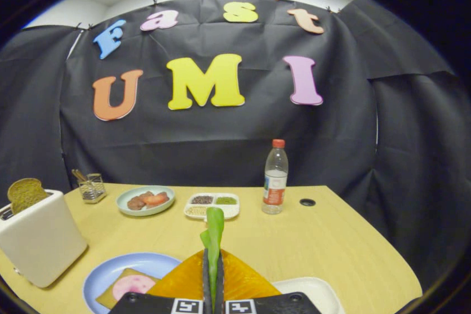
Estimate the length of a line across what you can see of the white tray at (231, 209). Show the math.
Real size ≈ 17.2 cm
Edge pixels: (184, 205), (239, 205)
Size in pixels = 239 - 184 = 55 px
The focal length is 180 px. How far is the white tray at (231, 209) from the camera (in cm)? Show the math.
Distance from the camera = focal length · real size / size in pixels = 180 · 17.2 / 55 = 56.3 cm
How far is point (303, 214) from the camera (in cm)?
48.5
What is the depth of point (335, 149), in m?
0.75
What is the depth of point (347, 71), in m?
0.59
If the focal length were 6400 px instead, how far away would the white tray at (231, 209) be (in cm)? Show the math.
Distance from the camera = focal length · real size / size in pixels = 6400 · 17.2 / 55 = 2001.5 cm
